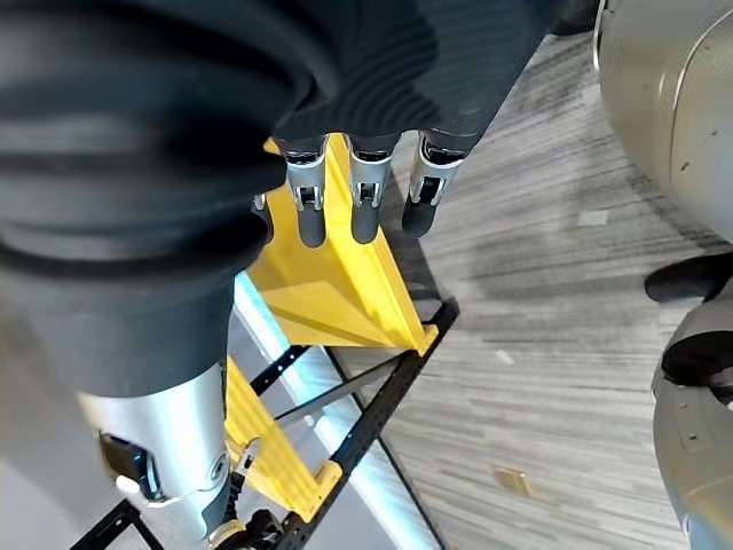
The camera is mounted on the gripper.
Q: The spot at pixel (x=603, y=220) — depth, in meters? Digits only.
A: 0.56
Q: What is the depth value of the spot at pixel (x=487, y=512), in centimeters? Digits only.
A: 122
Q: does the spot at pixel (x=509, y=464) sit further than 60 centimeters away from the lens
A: Yes
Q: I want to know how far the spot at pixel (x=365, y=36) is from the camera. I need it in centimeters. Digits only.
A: 6
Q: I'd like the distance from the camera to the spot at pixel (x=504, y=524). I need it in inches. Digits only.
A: 47
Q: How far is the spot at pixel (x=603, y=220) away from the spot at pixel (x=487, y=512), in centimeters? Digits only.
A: 107
